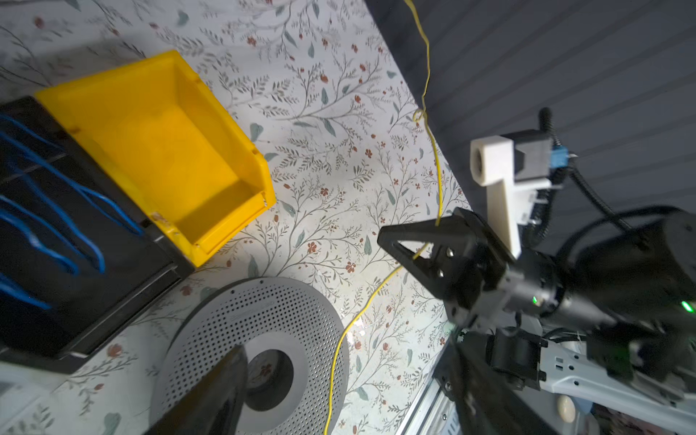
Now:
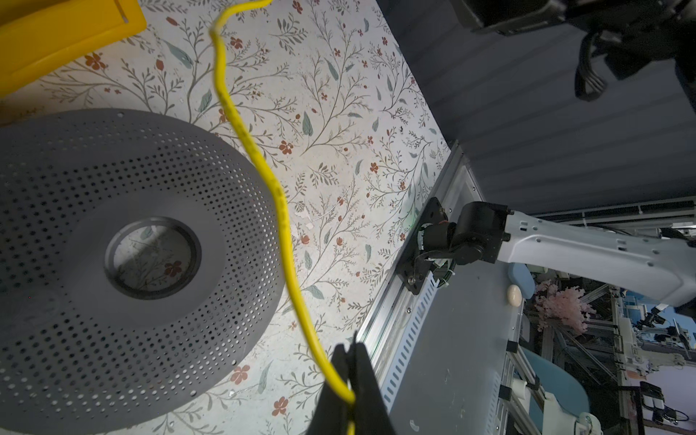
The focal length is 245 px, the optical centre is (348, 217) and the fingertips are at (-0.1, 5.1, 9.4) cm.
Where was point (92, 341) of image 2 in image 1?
out of view
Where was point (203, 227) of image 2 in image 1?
[294, 353]
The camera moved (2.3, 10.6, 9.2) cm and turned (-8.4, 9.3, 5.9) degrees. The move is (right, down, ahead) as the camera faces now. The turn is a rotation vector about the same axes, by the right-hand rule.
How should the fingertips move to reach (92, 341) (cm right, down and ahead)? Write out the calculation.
Same point in image 1: out of view, so can't triangulate
Estimated depth ≈ 14.8 cm
Right of the camera ≈ -15.6 cm
Down from the camera ≈ 7.0 cm
From the fingertips = (right, down, depth) − fingertips = (-15.6, 7.0, 14.8) − (-0.1, 5.1, 9.4) = (-15.5, 1.9, 5.4) cm
Between the fingers? no
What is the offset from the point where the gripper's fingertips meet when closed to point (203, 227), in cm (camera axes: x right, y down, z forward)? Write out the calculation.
Same point in image 1: (294, 353)
Lens distortion: small, but non-square pixels can throw off triangulation
Estimated depth ≈ 19.4 cm
Right of the camera = (x − centre x) × depth / focal length = (203 − 348) × 19.4 / 245 = -11.5 cm
Down from the camera = (y − centre y) × depth / focal length = (227 − 217) × 19.4 / 245 = 0.8 cm
From the fingertips = (right, down, depth) − fingertips = (-11.5, 0.8, 19.4) − (-0.1, 5.1, 9.4) = (-11.4, -4.3, 10.0) cm
Between the fingers? no
